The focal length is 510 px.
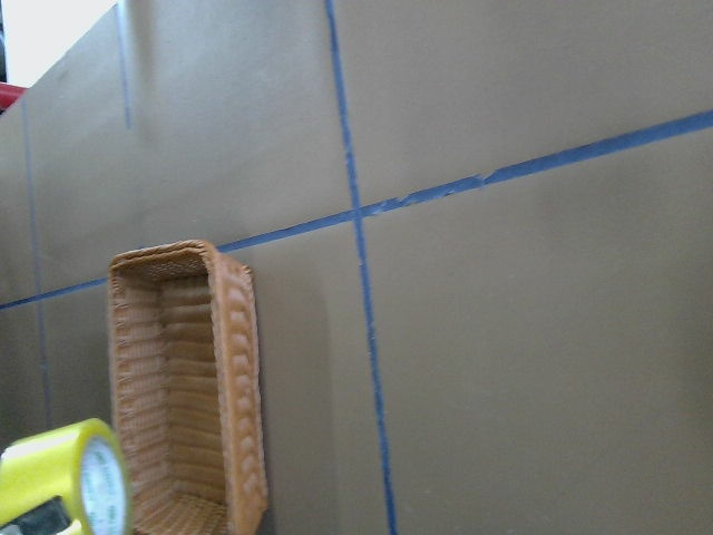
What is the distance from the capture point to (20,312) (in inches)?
42.63

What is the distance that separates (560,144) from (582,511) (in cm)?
25.8

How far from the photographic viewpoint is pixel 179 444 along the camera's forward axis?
0.674 m

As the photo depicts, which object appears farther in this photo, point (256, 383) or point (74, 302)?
point (74, 302)

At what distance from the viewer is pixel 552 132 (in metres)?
0.366

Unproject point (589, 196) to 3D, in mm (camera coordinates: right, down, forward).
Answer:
(158, -47, 351)

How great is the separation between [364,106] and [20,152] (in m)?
0.917

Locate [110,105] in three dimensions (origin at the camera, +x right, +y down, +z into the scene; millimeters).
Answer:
(-381, -248, 794)

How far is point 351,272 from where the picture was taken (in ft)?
1.611

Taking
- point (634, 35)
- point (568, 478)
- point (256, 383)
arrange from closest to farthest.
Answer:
1. point (634, 35)
2. point (568, 478)
3. point (256, 383)

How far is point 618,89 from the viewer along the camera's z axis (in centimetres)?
33.7

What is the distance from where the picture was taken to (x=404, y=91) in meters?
0.445

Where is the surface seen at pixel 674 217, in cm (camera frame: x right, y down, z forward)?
(19.7, -3.0, 32.0)

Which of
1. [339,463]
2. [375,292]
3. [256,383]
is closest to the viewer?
[375,292]

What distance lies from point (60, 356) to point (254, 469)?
587 millimetres

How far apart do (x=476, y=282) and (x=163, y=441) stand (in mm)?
502

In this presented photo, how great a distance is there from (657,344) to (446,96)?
0.791 ft

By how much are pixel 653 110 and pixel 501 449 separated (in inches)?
10.32

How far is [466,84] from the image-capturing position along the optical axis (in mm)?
408

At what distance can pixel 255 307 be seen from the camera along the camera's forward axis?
583mm

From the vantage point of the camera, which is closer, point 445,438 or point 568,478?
point 568,478

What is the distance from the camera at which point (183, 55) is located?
2.168ft
